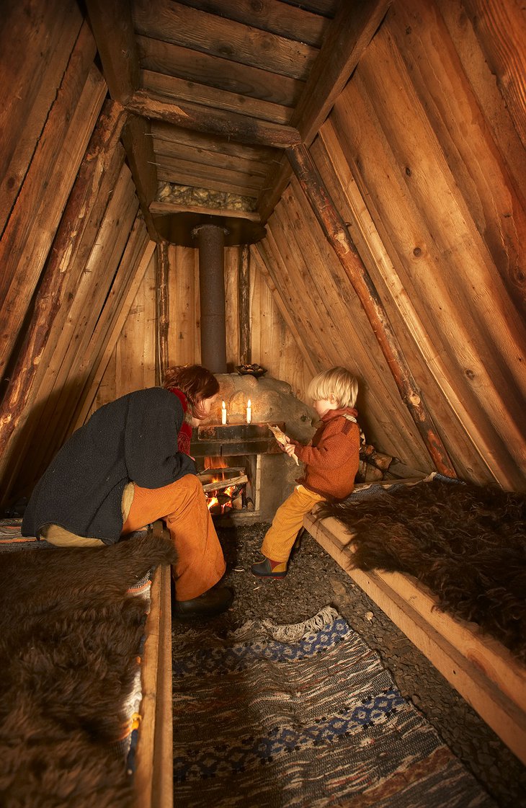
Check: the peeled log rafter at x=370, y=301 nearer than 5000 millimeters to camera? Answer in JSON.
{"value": true}
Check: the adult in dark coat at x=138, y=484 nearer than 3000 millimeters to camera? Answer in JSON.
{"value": true}
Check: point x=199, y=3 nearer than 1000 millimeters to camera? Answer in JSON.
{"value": false}
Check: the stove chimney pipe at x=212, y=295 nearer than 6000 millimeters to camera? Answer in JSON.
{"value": true}
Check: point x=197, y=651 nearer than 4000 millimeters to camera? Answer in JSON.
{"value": true}
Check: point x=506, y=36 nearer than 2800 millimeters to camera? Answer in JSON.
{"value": true}
